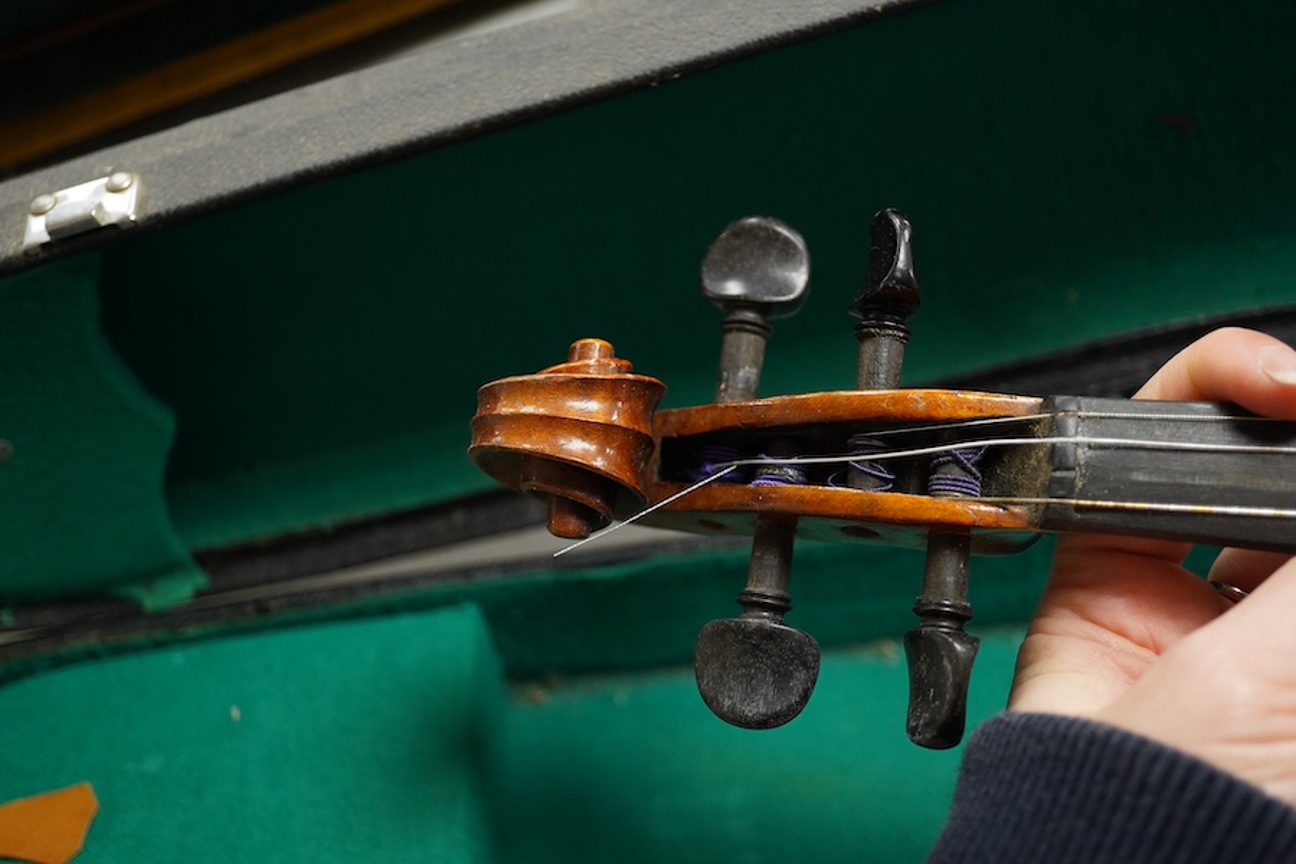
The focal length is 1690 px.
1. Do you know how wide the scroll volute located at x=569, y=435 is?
4.2cm
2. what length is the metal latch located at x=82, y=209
3.0cm
